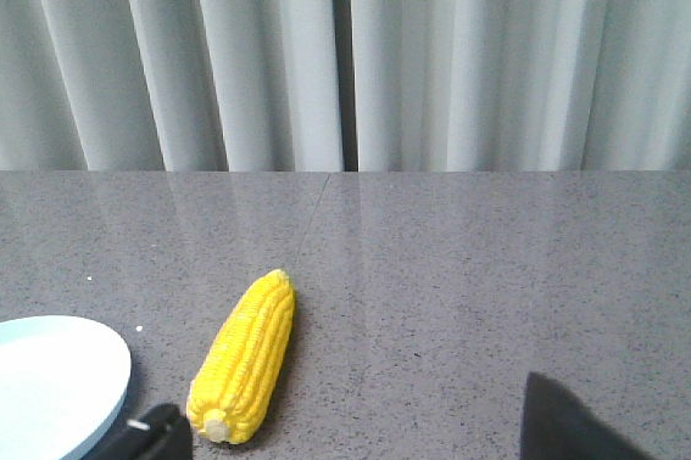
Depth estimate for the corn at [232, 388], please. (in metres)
Its depth is about 0.369 m.
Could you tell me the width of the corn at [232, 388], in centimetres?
Somewhere near 4.8 cm.
